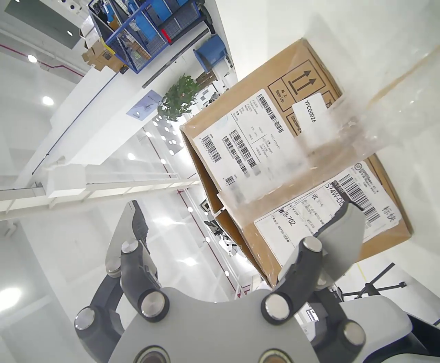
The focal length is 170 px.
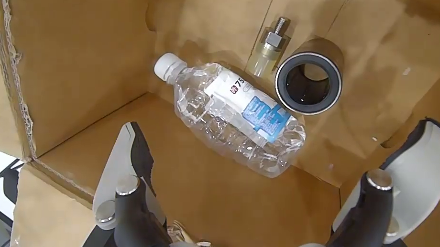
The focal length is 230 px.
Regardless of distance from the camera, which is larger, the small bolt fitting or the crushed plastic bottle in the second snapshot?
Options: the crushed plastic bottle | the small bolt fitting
the crushed plastic bottle
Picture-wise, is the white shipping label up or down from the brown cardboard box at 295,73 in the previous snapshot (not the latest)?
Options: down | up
down
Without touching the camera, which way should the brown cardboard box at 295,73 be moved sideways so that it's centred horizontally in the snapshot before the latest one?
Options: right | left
left
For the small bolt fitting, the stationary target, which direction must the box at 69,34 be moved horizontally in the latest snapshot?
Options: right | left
right
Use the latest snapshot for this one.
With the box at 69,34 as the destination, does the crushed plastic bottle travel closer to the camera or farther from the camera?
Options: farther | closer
closer
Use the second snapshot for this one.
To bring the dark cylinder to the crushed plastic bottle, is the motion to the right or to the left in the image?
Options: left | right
left
